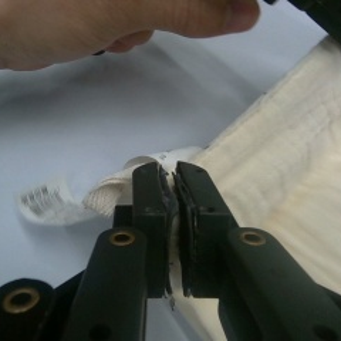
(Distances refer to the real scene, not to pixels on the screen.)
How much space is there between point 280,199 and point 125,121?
93 mm

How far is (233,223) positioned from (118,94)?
5.41 inches

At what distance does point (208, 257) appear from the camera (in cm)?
7.6

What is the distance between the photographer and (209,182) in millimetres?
92

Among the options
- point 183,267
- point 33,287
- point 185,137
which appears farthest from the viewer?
point 185,137

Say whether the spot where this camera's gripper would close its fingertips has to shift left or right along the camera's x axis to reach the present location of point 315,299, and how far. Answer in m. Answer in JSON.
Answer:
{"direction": "right", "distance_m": 0.027}

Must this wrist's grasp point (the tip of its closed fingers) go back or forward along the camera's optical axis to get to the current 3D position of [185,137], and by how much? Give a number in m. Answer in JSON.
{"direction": "forward", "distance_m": 0.061}

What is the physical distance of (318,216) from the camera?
5.66 inches

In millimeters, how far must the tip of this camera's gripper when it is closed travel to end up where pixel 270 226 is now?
58

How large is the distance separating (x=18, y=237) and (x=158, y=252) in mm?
98

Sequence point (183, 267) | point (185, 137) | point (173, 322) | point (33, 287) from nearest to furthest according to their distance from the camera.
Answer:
point (33, 287) → point (183, 267) → point (173, 322) → point (185, 137)

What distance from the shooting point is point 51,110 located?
18.6 cm

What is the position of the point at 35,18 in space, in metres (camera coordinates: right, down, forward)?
(-0.058, -0.065, 0.127)

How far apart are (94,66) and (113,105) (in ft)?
0.13

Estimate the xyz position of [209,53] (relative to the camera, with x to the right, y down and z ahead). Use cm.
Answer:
(2.6, -7.9, 21.0)

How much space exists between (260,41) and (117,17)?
123mm

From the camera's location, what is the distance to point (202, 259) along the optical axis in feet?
0.25

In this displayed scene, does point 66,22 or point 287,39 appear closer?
point 66,22

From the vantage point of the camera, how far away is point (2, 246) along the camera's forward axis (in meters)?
0.14

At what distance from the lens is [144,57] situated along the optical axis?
210 millimetres

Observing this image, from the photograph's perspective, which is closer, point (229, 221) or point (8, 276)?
point (229, 221)

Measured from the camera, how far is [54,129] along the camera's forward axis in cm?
17.8

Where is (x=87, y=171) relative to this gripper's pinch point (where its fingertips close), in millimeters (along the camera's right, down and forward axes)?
(-42, -6, 50)

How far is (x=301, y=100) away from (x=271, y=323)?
12.6cm

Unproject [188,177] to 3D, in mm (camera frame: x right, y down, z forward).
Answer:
(5, 2, 94)

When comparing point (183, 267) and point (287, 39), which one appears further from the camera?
point (287, 39)

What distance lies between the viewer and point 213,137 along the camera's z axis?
0.17 meters
